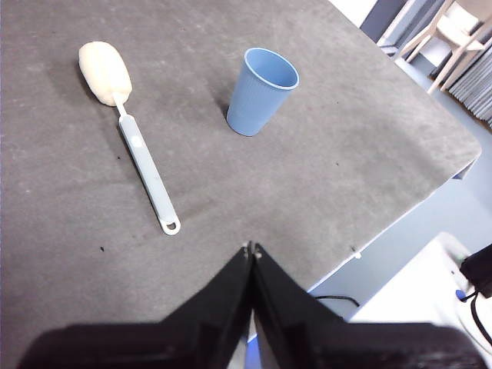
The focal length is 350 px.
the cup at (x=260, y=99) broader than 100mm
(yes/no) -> No.
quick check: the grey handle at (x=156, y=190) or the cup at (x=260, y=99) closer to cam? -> grey handle
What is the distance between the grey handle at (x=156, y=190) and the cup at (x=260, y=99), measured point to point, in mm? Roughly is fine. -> 182
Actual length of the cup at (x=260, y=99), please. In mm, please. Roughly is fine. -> 121
